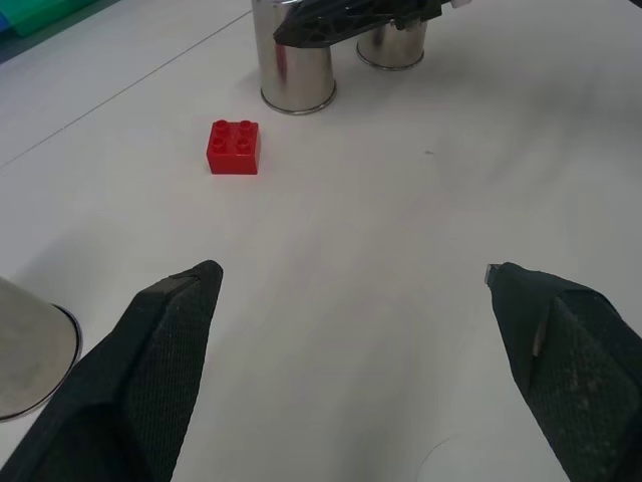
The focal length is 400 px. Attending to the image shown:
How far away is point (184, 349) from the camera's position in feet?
0.253

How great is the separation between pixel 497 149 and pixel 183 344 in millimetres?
265

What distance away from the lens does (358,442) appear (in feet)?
0.591

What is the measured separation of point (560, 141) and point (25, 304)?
338 mm

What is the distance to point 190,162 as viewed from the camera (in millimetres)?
274

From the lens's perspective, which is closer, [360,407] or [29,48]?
[360,407]

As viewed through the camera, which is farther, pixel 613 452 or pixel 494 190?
pixel 494 190

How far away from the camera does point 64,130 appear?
0.957ft

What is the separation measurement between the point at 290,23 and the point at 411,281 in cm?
16.3

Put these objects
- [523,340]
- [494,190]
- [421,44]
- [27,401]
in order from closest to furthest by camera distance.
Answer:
[523,340]
[27,401]
[494,190]
[421,44]

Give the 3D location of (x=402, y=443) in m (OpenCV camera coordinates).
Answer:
(0.037, 0.092, 0.180)

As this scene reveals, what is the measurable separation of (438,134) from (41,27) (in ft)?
1.207

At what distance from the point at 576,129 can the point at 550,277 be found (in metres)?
0.264

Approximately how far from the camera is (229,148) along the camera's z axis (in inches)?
10.14

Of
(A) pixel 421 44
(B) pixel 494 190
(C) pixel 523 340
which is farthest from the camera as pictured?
(A) pixel 421 44

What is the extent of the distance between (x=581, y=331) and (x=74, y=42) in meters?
0.433

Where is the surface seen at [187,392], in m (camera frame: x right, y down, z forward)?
(-0.027, 0.030, 0.078)

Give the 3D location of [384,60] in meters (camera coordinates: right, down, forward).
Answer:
(0.053, -0.151, 0.327)

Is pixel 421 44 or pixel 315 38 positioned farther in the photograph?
pixel 421 44

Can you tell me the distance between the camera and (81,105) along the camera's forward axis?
1.003ft

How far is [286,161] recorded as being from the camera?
0.900 feet

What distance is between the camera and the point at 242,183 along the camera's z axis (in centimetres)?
26.4

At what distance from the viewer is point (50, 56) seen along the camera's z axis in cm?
33.8
